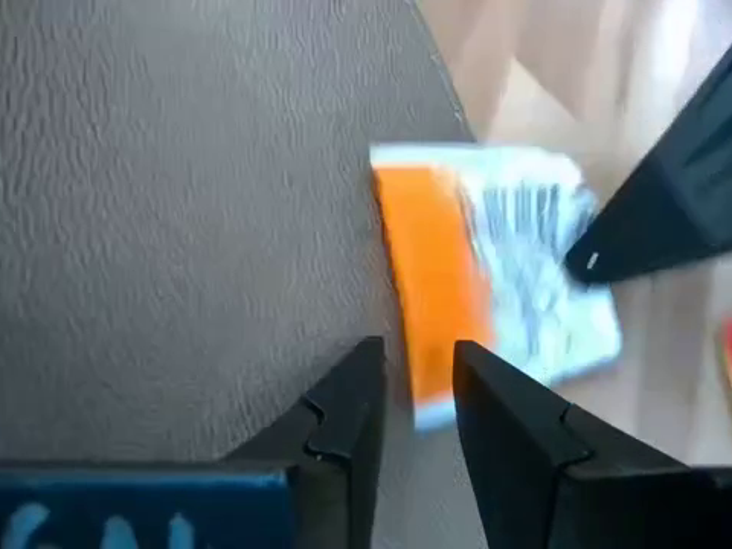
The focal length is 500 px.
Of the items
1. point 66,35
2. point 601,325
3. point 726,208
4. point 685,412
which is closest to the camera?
point 66,35

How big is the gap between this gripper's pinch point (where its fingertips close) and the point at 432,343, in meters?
0.006

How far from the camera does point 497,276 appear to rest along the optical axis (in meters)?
0.125

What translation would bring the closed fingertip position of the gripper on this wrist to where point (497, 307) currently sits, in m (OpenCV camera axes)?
(0.019, -0.012, 0.015)

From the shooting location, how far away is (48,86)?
0.281 feet

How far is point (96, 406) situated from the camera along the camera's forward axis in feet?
0.274

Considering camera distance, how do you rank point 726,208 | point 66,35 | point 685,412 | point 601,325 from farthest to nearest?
point 685,412
point 601,325
point 726,208
point 66,35

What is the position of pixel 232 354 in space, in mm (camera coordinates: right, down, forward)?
(-26, 15, 96)

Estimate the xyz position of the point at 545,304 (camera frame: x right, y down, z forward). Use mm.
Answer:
(49, 8, 132)

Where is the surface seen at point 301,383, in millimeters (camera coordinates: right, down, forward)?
(-13, 23, 102)

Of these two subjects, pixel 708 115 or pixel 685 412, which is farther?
pixel 685 412

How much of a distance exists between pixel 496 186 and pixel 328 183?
46 mm

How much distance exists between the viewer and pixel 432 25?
0.438ft

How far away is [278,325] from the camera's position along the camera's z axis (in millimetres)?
101

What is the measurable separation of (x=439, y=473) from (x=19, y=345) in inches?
3.53

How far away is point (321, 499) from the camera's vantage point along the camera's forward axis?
0.040 metres

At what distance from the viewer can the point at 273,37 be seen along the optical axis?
10.8 cm

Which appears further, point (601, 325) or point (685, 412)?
point (685, 412)

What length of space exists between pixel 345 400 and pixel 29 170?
0.064 meters

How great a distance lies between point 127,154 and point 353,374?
5.7 cm

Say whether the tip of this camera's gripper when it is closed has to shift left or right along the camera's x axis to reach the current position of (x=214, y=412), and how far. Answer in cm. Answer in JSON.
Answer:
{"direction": "left", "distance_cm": 4.2}

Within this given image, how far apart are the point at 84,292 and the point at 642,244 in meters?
0.125

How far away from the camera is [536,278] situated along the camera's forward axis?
13.1 centimetres

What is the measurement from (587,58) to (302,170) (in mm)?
122

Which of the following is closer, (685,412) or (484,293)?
(484,293)

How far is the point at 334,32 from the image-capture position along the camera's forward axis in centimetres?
11.7

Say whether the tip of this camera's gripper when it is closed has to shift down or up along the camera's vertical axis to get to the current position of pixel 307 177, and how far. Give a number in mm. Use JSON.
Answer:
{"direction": "up", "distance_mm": 41}
